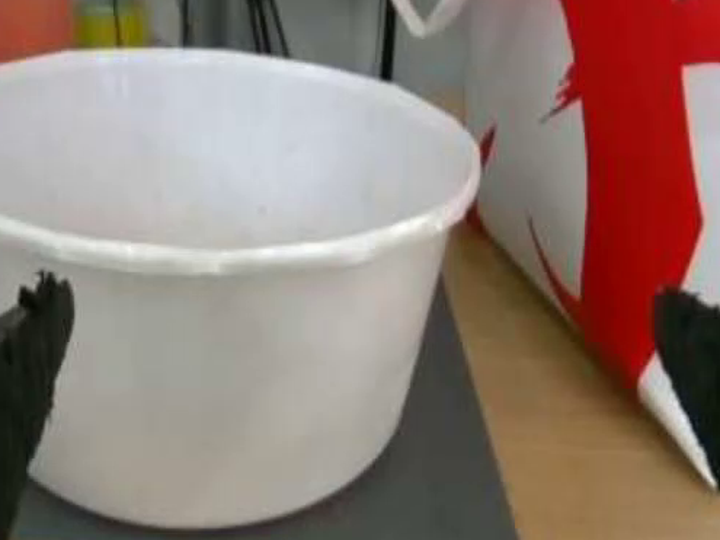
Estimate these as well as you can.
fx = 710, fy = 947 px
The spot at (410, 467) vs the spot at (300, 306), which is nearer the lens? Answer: the spot at (300, 306)
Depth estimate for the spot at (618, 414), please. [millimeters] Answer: about 356 mm
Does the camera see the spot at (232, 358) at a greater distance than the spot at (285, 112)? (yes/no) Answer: no
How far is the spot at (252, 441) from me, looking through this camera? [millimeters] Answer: about 232 mm
